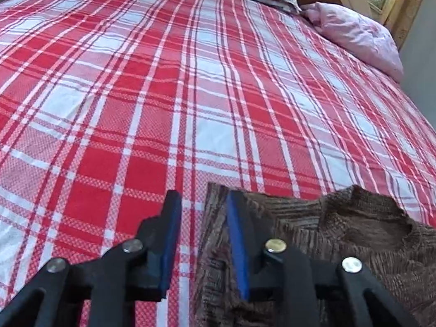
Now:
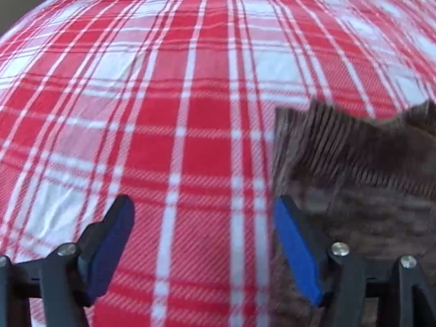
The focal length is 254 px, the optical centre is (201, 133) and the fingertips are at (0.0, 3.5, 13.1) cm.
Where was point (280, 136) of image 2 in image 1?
[209, 209]
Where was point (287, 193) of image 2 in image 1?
[210, 262]
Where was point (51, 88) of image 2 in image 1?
out of view
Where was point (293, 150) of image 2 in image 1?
[220, 223]
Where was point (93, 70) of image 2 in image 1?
[42, 101]
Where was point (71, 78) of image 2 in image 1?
[20, 104]
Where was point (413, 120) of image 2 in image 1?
[335, 203]
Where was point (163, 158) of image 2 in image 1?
[100, 212]
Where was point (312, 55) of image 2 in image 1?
[251, 129]
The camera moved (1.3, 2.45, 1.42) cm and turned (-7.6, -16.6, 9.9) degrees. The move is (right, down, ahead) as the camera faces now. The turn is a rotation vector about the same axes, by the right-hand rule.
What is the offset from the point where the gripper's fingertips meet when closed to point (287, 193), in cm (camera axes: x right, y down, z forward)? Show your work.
In image 1: (210, 262)
Lens distortion: too large to triangulate
Estimated depth ≈ 13.8 cm
Right of the camera ≈ 4.9 cm
Down from the camera ≈ 3.4 cm
Offset = (right, down, depth) - fingertips = (4.9, 3.4, 13.8) - (0.0, 3.5, 13.1) = (4.9, -0.1, 0.7) cm
Is that point where the fingertips would close? maybe
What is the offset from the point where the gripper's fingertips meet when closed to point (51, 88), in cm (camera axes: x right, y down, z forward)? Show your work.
In image 1: out of view, so can't triangulate
Estimated depth ≈ 23.2 cm
Right of the camera ≈ -16.0 cm
Down from the camera ≈ -4.9 cm
Offset = (right, down, depth) - fingertips = (-16.0, -4.9, 23.2) - (0.0, 3.5, 13.1) = (-16.0, -8.4, 10.1) cm
Is that point where the fingertips would close? no
